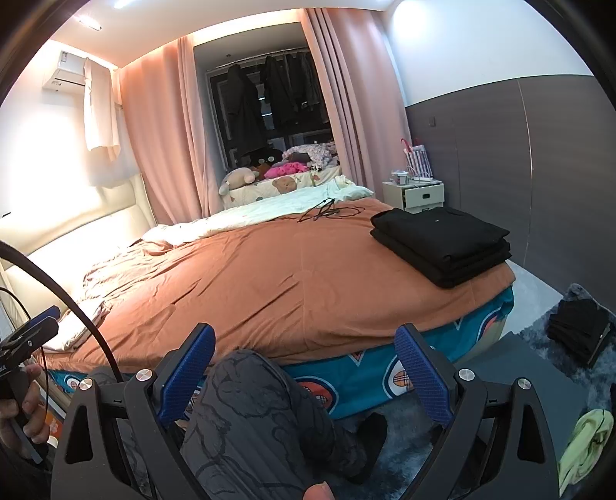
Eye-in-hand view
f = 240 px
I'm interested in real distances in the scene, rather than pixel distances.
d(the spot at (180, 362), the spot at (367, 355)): 11.5 inches
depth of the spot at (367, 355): 12.5 inches
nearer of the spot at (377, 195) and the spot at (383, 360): the spot at (383, 360)
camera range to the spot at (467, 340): 13.7 inches
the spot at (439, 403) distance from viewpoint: 2.5 inches
